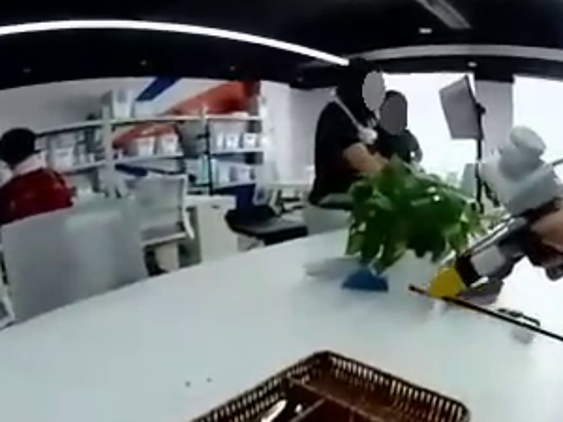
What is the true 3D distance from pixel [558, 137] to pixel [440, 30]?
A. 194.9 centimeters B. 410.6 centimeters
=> A
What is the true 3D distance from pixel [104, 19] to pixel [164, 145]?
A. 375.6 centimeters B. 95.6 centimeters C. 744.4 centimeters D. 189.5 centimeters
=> D
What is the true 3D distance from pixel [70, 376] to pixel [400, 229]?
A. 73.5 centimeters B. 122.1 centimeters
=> A
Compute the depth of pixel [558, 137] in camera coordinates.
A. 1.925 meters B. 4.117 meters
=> B
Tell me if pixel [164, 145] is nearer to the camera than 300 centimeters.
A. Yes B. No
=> B
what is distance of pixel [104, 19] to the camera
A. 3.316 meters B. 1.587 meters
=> A
